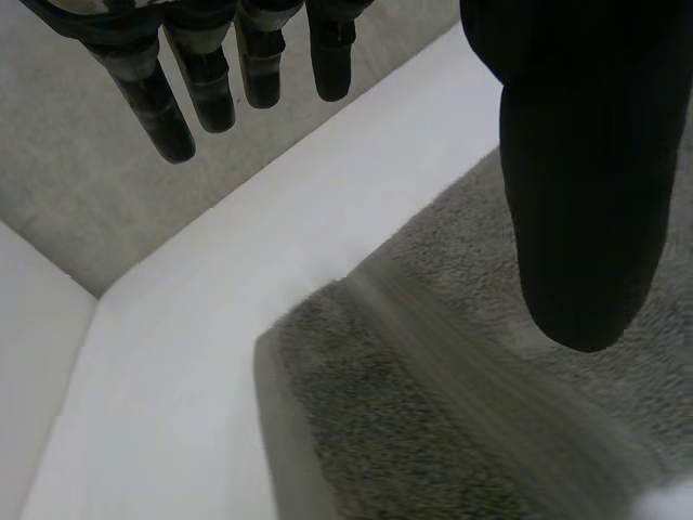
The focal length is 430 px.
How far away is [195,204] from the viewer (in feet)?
2.07

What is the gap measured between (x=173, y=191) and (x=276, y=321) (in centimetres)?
35.9

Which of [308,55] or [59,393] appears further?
[308,55]

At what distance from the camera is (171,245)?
0.60 m

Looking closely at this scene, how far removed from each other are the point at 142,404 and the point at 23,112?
408 mm

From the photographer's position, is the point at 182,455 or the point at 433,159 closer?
the point at 182,455

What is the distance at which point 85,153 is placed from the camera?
55.9 centimetres

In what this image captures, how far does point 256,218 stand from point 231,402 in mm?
256

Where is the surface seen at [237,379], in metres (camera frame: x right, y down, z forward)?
(-0.086, 0.091, 0.331)

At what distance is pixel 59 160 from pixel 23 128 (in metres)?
0.05

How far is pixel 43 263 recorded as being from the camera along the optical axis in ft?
1.86

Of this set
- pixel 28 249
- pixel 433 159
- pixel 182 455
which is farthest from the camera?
pixel 28 249

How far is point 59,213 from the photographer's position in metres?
0.58

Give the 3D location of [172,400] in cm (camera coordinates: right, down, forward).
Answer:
(-14.6, 11.4, 35.4)

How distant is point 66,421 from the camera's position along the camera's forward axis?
41.3 cm

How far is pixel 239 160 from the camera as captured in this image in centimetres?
63.0

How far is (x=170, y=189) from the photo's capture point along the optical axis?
2.018ft

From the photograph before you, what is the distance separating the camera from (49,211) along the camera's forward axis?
572mm

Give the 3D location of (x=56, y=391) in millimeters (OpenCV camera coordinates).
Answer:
(-311, 137, 450)

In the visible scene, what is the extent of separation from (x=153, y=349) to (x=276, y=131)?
14.21 inches

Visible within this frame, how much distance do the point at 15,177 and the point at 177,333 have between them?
1.103 ft

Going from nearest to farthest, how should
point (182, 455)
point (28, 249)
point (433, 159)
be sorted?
point (182, 455), point (433, 159), point (28, 249)

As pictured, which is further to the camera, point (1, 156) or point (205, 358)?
point (1, 156)
